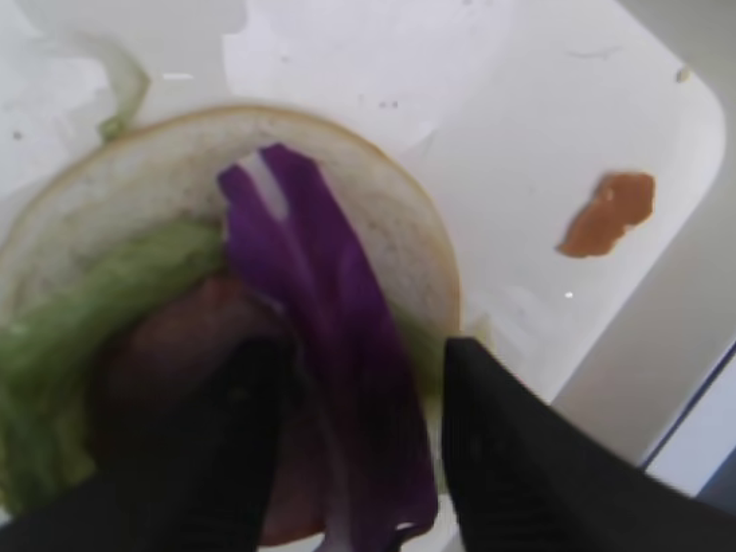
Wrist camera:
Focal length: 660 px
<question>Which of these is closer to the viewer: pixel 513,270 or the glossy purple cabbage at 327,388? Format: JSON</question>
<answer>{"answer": "glossy purple cabbage at 327,388"}</answer>
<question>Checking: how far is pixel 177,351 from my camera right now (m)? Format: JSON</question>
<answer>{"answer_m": 0.112}</answer>
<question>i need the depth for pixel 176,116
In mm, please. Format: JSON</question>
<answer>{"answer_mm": 119}</answer>
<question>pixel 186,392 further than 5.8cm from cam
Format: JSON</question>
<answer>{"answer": true}</answer>
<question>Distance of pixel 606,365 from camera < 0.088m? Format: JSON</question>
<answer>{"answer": false}</answer>
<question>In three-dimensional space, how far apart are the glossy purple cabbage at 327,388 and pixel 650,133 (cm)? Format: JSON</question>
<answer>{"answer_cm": 9.5}</answer>
